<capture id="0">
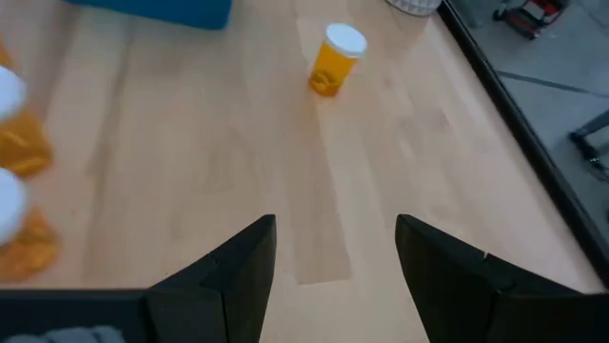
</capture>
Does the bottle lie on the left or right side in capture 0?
left

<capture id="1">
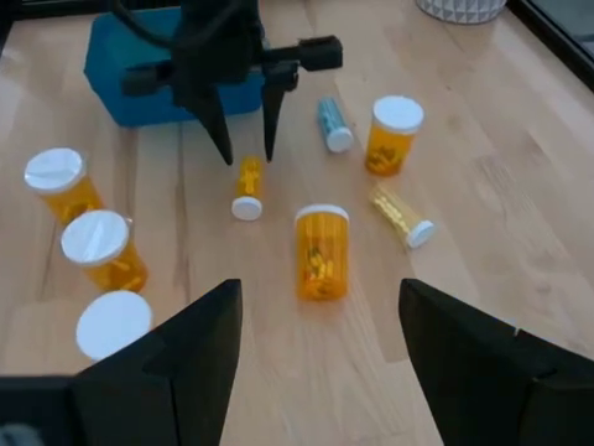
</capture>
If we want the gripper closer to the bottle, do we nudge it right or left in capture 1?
left

